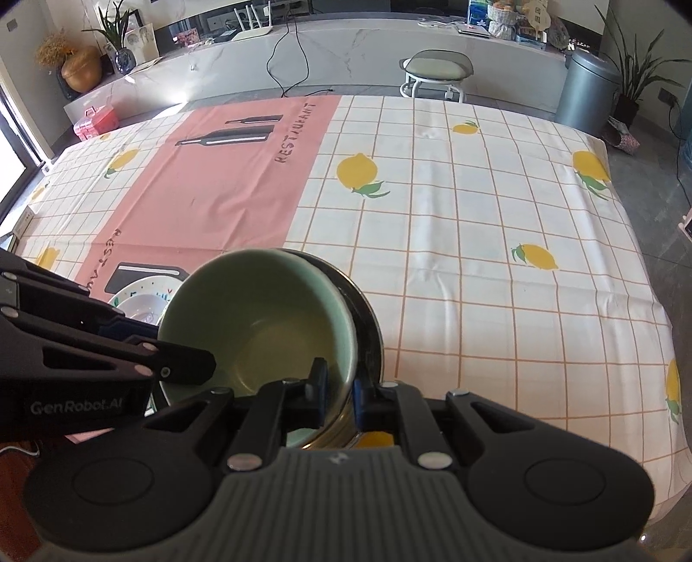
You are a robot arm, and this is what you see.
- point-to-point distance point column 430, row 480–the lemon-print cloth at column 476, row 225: 30.5 cm.
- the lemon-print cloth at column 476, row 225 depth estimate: 30.9 cm.
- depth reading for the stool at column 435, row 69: 95.1 cm.
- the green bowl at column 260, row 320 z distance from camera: 16.8 cm.
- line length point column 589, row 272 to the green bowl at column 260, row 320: 31.9 cm.
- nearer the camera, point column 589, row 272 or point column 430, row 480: Point column 430, row 480.
